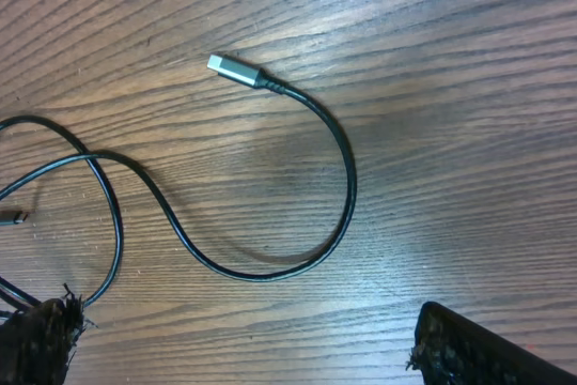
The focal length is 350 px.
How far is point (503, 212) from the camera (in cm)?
17.4
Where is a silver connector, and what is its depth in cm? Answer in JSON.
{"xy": [232, 68], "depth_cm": 18.2}
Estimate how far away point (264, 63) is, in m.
0.18
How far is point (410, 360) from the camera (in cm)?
21.9
